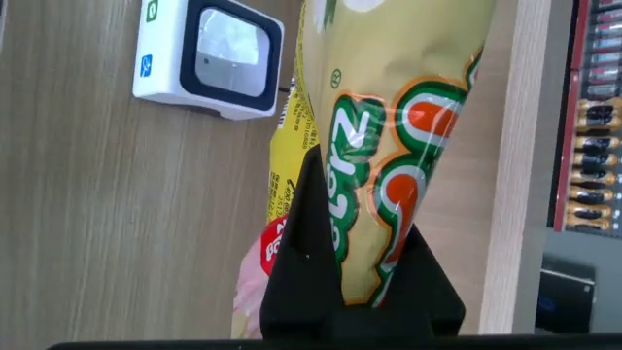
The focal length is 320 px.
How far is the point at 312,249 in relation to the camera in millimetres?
80

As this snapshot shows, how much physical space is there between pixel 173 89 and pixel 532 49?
320 mm

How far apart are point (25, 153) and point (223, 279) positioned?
20.0 centimetres

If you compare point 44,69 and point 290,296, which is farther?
point 44,69

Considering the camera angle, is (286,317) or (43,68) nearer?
(286,317)

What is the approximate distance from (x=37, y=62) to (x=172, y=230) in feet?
0.527

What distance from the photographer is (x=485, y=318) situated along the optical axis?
0.321m

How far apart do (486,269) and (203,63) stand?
0.364 metres

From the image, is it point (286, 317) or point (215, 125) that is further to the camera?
point (215, 125)

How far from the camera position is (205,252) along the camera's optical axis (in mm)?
317

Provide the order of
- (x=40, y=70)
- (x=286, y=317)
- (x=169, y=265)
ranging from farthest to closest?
(x=169, y=265)
(x=40, y=70)
(x=286, y=317)

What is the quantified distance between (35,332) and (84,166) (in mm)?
123

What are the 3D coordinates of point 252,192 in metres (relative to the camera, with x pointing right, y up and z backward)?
(-0.064, -0.018, -0.355)

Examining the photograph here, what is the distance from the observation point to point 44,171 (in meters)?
0.224

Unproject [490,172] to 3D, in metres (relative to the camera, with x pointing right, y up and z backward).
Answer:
(0.217, 0.004, -0.382)

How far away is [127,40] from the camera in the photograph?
10.04 inches

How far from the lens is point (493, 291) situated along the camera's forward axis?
0.318m

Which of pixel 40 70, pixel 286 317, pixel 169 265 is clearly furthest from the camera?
pixel 169 265

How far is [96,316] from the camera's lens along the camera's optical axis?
10.06 inches

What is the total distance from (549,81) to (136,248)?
40.2 centimetres

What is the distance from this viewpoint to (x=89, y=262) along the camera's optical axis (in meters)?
0.249

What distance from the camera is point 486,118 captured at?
395 millimetres

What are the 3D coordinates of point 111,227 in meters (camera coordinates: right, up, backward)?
(-0.161, -0.042, -0.257)
